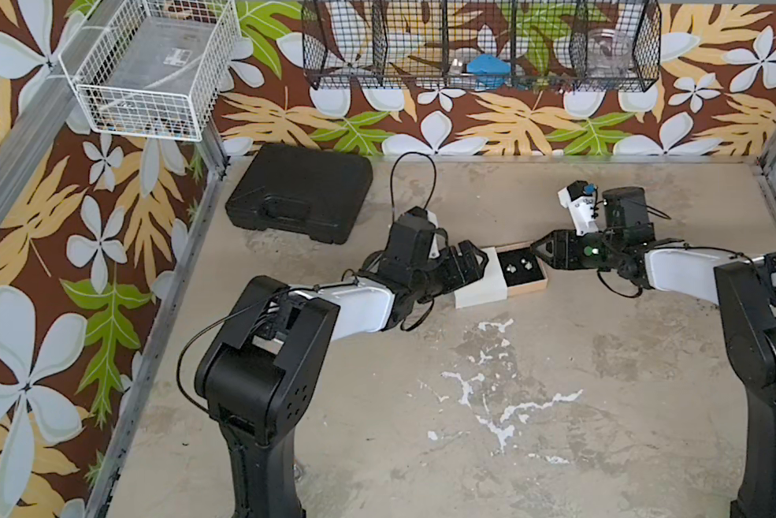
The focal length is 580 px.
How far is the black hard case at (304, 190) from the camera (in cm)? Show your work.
Endpoints: (241, 178), (367, 201)
Real size ~ 24.9 cm
Size in pixels = sqrt((367 - 241)**2 + (201 - 178)**2) = 128 px
Distance = focal length * real size / size in pixels = 580 * 24.9 / 128 = 112.8 cm
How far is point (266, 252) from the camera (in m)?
1.084
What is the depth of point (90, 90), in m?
0.748
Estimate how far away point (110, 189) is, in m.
0.905
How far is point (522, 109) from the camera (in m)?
1.171
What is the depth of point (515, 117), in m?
1.186
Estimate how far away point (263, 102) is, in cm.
115.5
